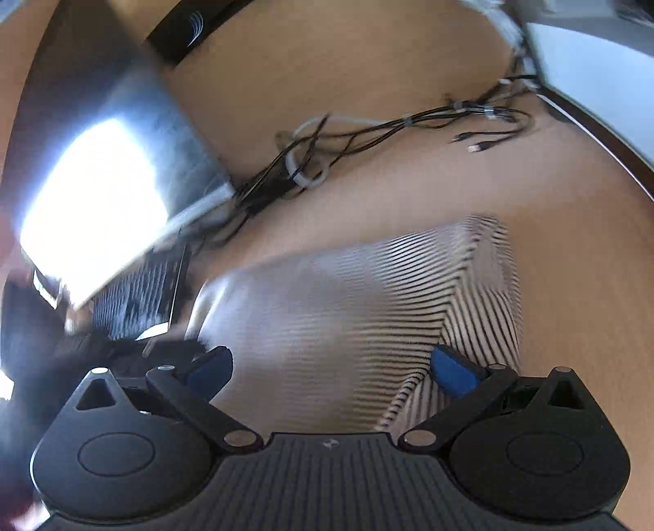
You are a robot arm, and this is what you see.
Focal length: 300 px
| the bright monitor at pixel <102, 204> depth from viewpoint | 13.5 in. |
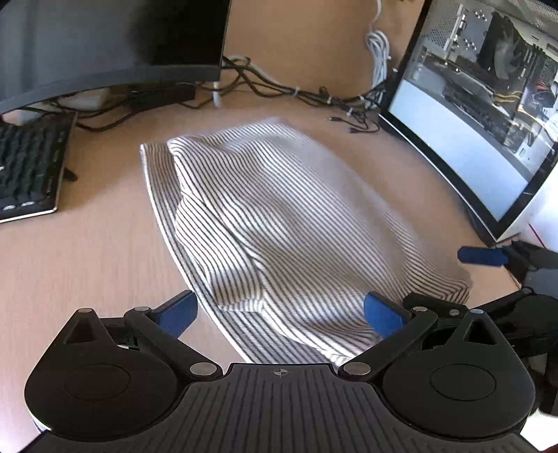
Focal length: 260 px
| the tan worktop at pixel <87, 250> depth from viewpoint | 6.8 in. |
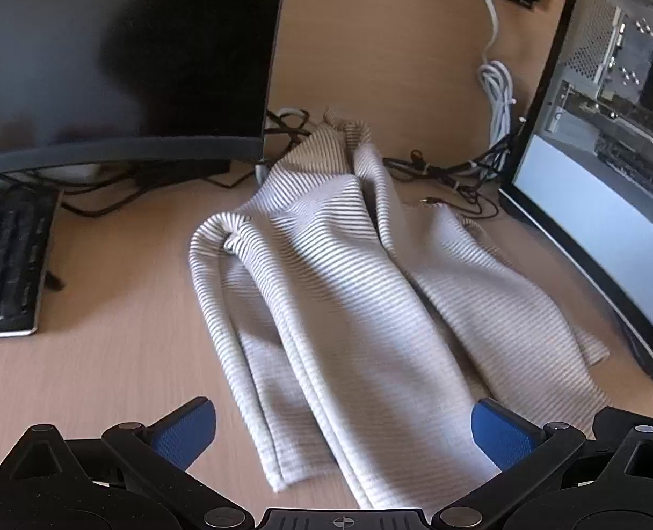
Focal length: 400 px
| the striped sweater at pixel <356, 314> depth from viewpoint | 10.5 in. |
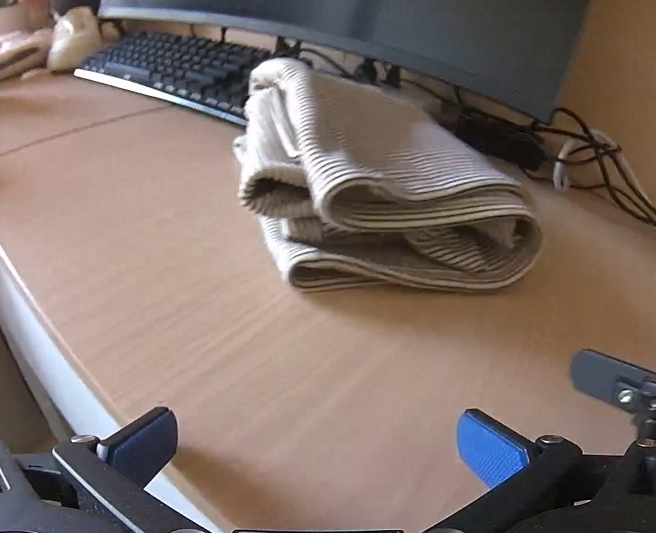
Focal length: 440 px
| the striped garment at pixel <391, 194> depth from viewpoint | 8.4 in. |
